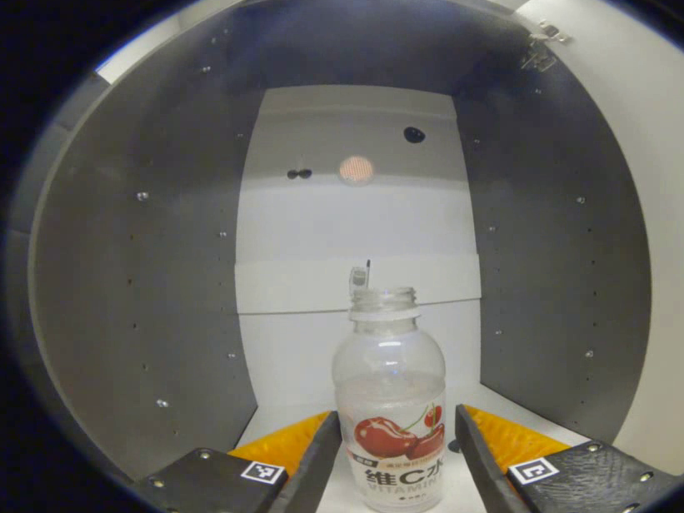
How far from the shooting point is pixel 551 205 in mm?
207

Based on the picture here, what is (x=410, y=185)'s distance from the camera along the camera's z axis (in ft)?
1.322

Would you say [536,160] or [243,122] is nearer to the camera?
[536,160]

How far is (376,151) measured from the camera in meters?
0.412

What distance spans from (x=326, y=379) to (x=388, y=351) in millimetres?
272

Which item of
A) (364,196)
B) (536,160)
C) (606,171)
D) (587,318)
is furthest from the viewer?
(364,196)

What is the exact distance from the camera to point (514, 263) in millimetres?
278

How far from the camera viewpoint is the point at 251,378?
0.346 metres

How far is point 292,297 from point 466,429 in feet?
0.974

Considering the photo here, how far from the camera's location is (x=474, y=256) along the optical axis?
37.7 cm

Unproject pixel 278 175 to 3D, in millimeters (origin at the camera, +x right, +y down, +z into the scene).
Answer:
(-104, -145, 398)

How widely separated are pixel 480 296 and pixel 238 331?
1.196 feet

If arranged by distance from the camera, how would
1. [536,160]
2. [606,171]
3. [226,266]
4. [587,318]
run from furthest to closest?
[226,266], [536,160], [587,318], [606,171]

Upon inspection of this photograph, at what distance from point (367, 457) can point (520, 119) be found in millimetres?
401

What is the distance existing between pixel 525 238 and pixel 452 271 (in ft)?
0.452

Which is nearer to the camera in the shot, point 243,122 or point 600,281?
point 600,281

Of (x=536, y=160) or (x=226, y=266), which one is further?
(x=226, y=266)

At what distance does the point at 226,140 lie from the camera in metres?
0.300

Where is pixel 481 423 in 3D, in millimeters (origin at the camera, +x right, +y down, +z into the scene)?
(71, 103, 102)

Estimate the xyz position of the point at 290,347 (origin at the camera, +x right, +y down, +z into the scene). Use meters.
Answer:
(-0.078, 0.144, 0.354)

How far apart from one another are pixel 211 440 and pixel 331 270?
0.292 m

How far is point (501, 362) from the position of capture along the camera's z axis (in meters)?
0.293

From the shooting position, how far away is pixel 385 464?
10.5 centimetres
